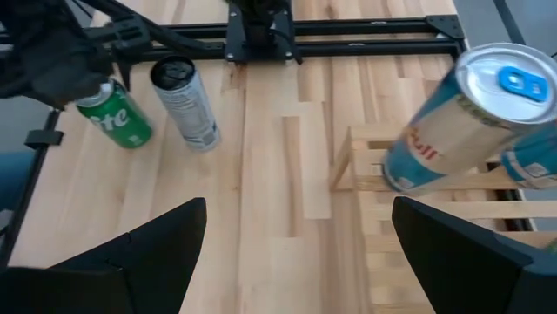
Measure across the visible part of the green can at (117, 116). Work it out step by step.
Physical span ≈ 5.8 cm
Opposite edges: (101, 129), (135, 102)
Span in pixels = √((135 - 101)² + (129 - 102)²) = 43 px
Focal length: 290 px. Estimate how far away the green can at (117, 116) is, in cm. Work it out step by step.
Depth = focal length × physical span / span in pixels = 290 × 5.8 / 43 = 39.1 cm
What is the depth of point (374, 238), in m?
0.244
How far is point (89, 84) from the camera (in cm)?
27.1
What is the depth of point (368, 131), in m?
0.285
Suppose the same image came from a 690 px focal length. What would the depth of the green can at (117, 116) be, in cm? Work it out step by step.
Depth = focal length × physical span / span in pixels = 690 × 5.8 / 43 = 93.1 cm
